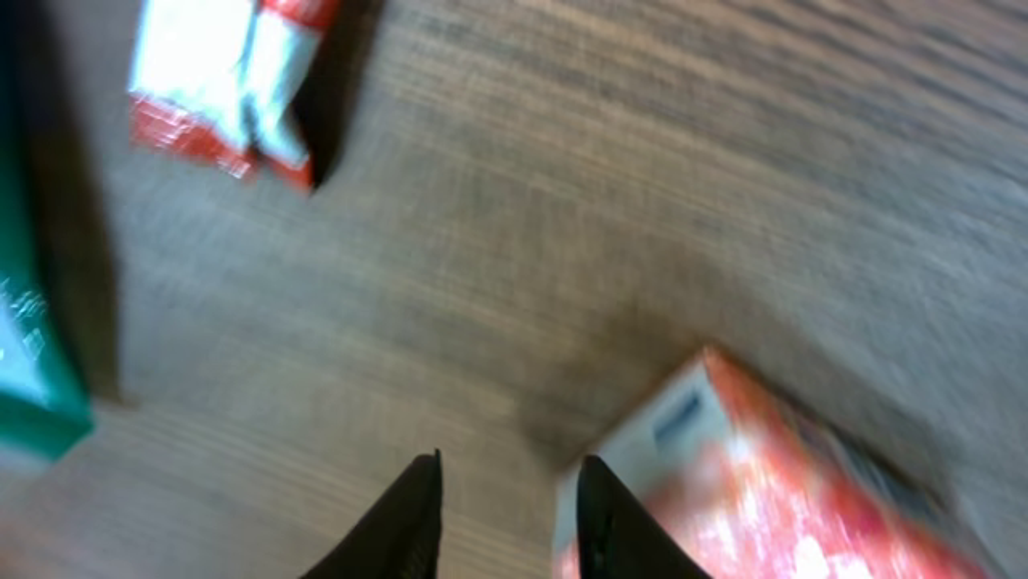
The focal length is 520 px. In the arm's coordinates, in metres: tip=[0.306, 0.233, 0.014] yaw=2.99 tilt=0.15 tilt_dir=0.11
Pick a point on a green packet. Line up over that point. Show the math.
Green packet: at (44, 401)
Going straight down, the gripper lands at: (524, 396)
Offset right in the picture ≈ -0.125 m
Offset up in the picture ≈ -0.013 m
Picture right, in the arm's axes = (cos(yaw), sin(yaw)) = (cos(2.99), sin(2.99)) = (-0.989, 0.151)
Picture up, in the arm's axes = (-sin(yaw), cos(yaw)) = (-0.151, -0.989)
Move = offset right × picture right + offset up × picture up = -0.125 × (-0.989, 0.151) + (-0.013) × (-0.151, -0.989) = (0.126, -0.006) m
Target = tip + move = (0.306, 0.233) + (0.126, -0.006) = (0.432, 0.227) m
Length of the move = √(0.126² + (-0.006)²) = 0.126 m
Lined up already (within 0.02 m)? 0.126 ≥ 0.02, so no
